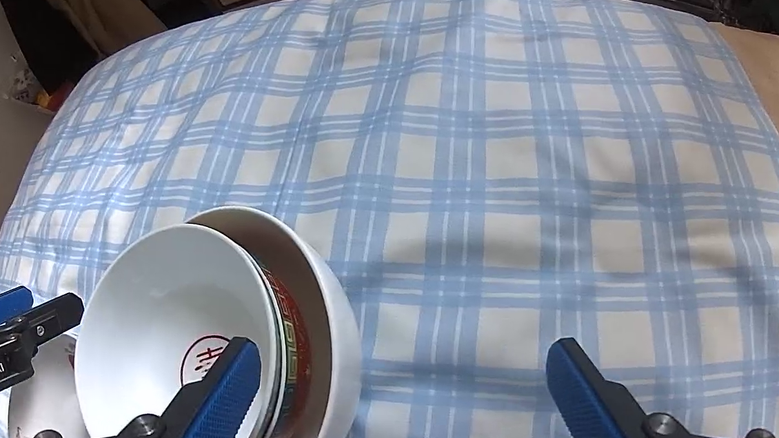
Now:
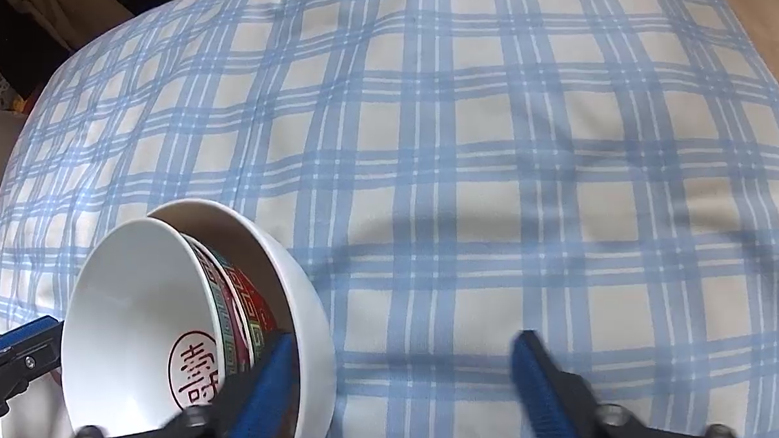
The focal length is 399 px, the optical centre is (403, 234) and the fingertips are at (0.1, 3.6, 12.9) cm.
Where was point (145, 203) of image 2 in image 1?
[184, 208]
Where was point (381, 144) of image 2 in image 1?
[417, 173]
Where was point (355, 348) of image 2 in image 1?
[383, 357]
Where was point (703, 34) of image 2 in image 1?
[712, 87]
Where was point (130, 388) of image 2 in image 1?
[141, 382]
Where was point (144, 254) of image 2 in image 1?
[188, 257]
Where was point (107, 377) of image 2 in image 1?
[121, 369]
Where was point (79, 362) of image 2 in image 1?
[95, 354]
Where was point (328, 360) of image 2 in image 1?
[356, 366]
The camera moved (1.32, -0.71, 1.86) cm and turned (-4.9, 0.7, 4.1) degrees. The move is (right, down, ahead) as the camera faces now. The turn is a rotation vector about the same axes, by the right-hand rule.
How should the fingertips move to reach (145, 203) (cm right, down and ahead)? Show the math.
In image 1: (184, 208)
Lens distortion: too large to triangulate
Estimated depth ≈ 21.6 cm
Right of the camera ≈ -16.5 cm
Down from the camera ≈ -2.0 cm
From the fingertips = (right, down, depth) − fingertips = (-16.5, -2.0, 21.6) − (0.1, 3.6, 12.9) = (-16.6, -5.6, 8.7) cm
Is that point where the fingertips would close? no
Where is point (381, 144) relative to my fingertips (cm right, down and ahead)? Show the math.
In image 1: (417, 173)
Lens distortion: small
Without the rotation = (417, 173) rotated by (4.9, -0.7, -4.1) degrees = (407, 137)
Parallax in x = 407 − 381 = 26 px
Pixels from centre = 407 − 403 = 4 px
Depth = (focal length × move right − pixels from centre × move ahead) / parallax = (399 × 1.32 − 4 × 1.86) / 26 = (526.68 − 7.44) / 26 = 519.24 / 26 = 20.0 cm
Right of the camera = (x − centre x) × depth / focal length = (381 − 403) × 20.0 / 399 = -1.1 cm
Down from the camera = (y − centre y) × depth / focal length = (144 − 234) × 20.0 / 399 = -4.5 cm
From the fingertips = (right, down, depth) − fingertips = (-1.1, -4.5, 20.0) − (0.1, 3.6, 12.9) = (-1.2, -8.1, 7.1) cm
Is that point where the fingertips would close? no
